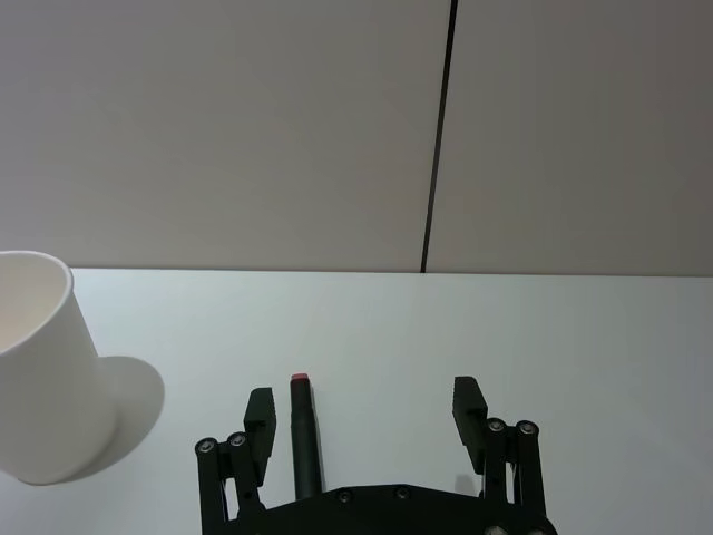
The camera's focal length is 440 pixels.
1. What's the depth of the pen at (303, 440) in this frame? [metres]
roughly 0.267 m
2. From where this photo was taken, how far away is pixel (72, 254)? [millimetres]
roughly 395 mm
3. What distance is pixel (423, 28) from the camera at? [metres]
roughly 0.270 m
